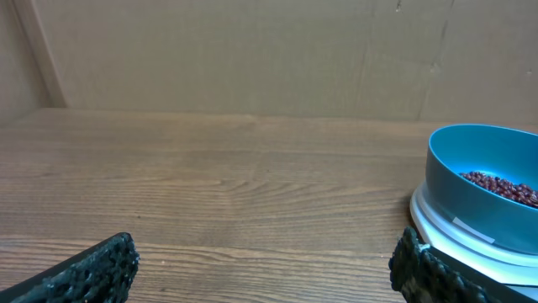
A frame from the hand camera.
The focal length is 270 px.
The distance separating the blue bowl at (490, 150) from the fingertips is 37.6 centimeters.
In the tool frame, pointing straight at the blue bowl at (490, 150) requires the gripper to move down.
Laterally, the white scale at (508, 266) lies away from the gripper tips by 22.7 centimeters to the right.
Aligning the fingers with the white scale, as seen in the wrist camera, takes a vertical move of 13.8 centimeters down.
